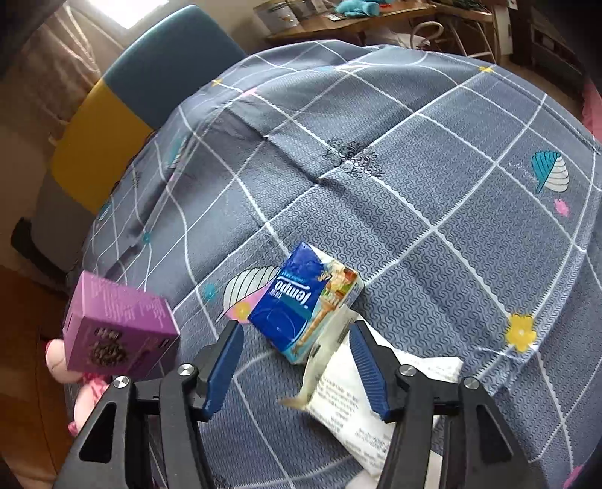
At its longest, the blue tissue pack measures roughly 7.1 centimetres.
